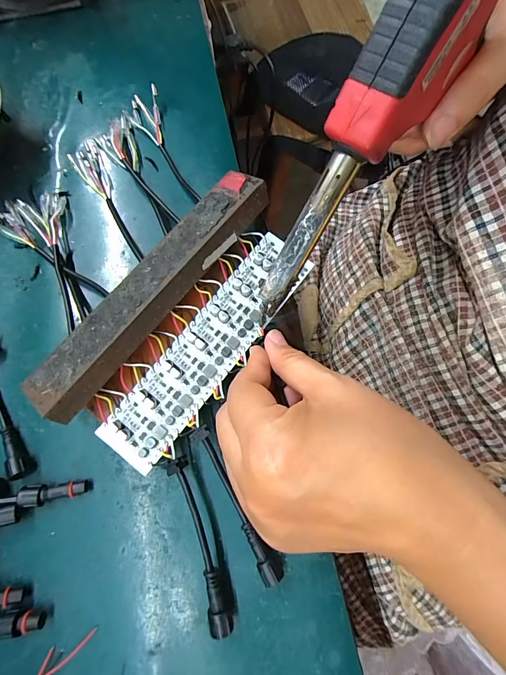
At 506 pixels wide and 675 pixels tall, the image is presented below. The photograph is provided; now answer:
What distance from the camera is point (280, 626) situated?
7.28 inches

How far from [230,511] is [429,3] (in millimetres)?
258

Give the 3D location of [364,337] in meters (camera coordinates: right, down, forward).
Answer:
(0.084, 0.000, 0.244)

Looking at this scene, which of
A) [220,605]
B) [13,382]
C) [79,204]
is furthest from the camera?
[79,204]

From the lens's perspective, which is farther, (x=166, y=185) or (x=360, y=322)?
(x=166, y=185)

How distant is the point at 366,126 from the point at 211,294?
127 millimetres

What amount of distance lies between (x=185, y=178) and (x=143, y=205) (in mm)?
44

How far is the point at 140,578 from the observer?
0.193 meters

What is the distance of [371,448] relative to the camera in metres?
0.125

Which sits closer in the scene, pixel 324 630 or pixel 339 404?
pixel 339 404

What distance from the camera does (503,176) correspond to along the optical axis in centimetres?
16.8

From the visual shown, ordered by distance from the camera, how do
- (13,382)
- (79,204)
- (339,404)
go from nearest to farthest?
1. (339,404)
2. (13,382)
3. (79,204)

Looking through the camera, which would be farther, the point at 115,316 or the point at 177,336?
the point at 177,336

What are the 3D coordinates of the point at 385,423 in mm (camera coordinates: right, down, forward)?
(54, 35, 134)

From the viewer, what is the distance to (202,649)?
0.601 feet

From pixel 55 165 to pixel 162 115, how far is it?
0.335ft

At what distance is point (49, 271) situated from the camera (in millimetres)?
250

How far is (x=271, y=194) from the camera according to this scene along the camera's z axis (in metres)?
0.669

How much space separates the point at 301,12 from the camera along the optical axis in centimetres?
63.5

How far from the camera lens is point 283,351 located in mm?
183

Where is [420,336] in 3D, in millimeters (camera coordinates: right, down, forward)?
(112, -1, 217)

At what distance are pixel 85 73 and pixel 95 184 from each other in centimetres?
12.8

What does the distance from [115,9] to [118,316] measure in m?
0.345
